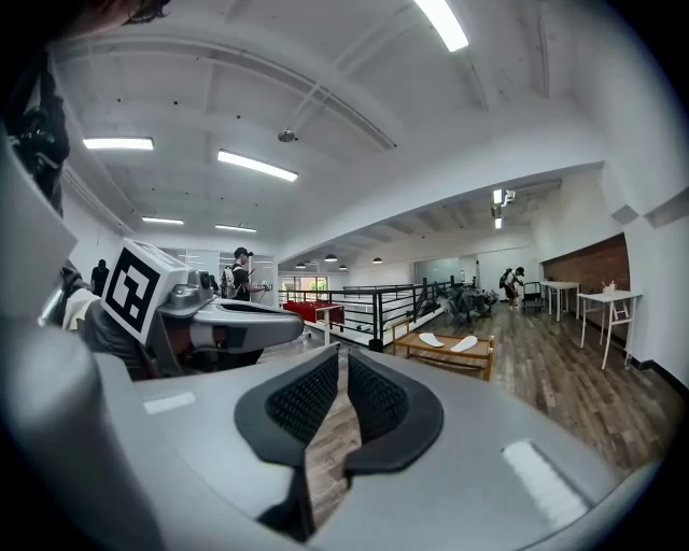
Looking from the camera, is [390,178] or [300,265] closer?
[390,178]

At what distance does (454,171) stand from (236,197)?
5.23 m

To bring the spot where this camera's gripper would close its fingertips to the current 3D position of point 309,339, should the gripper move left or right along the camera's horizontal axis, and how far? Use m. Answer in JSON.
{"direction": "left", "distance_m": 0.729}

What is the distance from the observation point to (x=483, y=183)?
1.42m

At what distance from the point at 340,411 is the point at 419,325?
2.96m

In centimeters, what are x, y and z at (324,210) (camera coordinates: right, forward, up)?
(-51.1, 391.4, 146.9)

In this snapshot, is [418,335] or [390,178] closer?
[418,335]

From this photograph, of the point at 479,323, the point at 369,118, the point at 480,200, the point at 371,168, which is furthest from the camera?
the point at 480,200

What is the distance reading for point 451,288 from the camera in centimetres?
510.6

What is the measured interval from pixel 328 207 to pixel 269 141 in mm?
1924

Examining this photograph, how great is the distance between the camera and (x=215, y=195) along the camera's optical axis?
145.37 inches

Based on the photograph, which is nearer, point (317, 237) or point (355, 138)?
point (355, 138)

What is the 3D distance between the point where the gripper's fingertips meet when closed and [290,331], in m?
0.06

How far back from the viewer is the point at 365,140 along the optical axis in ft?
8.07

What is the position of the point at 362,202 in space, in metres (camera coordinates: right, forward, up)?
(0.326, 2.945, 1.256)

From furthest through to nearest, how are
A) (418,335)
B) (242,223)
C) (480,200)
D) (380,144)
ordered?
1. (242,223)
2. (480,200)
3. (380,144)
4. (418,335)

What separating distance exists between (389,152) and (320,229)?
7.711 ft

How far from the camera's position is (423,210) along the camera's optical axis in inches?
85.26

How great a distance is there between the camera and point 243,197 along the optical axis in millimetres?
4083

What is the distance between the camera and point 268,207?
15.828ft

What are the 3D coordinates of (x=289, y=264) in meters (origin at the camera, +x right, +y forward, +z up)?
(-2.122, 5.975, 0.186)

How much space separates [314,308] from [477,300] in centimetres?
411.4

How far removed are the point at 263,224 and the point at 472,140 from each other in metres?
6.32

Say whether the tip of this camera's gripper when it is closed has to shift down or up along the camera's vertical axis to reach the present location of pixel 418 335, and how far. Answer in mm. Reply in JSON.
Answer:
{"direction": "down", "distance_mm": 491}

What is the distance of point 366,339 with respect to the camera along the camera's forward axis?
2.81 m

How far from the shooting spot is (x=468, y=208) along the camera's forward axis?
4477 millimetres

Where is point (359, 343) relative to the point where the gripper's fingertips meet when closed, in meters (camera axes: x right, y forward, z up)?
(0.258, 2.648, -1.289)
